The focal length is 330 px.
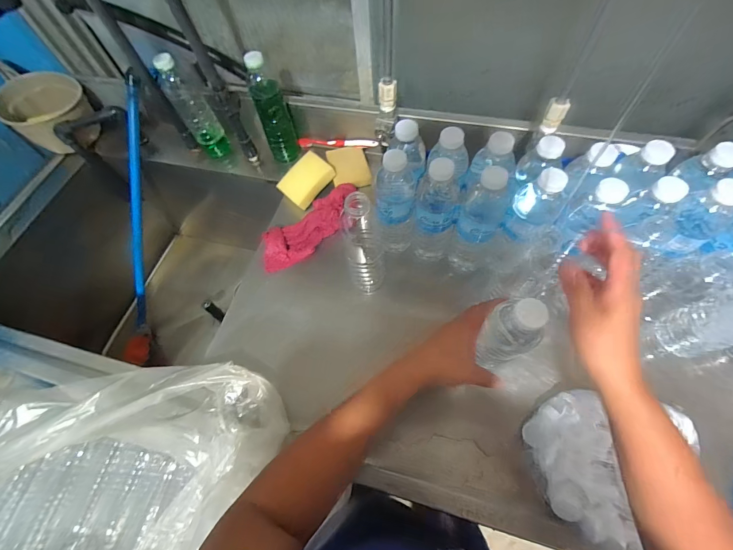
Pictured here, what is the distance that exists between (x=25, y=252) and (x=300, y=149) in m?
0.65

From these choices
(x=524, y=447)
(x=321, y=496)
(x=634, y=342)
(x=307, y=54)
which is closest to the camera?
(x=634, y=342)

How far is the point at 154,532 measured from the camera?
18.72 inches

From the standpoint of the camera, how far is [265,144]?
29.61 inches

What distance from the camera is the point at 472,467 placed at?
1.451ft

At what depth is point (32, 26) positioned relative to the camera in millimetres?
729

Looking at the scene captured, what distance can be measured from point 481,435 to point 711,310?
0.32 m

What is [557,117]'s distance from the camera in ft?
1.55

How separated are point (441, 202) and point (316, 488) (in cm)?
37.6

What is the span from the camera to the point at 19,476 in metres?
0.55

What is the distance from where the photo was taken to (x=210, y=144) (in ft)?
2.40

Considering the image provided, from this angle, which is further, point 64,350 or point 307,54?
point 64,350

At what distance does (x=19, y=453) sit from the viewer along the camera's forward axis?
47.1 centimetres

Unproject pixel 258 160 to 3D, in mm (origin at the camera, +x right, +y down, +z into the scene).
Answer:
(-243, -258, 744)

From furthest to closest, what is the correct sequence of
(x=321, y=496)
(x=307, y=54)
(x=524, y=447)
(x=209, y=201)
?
(x=209, y=201)
(x=307, y=54)
(x=524, y=447)
(x=321, y=496)

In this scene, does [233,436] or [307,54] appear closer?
[233,436]

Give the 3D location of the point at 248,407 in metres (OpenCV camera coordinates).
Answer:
(-0.177, 0.199, 0.497)

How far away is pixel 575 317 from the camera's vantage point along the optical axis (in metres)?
0.30

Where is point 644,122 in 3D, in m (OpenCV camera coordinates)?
(0.483, -0.265, 0.573)

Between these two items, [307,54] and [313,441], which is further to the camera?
[307,54]

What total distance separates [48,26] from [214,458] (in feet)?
3.26

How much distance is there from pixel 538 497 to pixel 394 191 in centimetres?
44.1

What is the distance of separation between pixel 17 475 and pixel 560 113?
3.364 feet
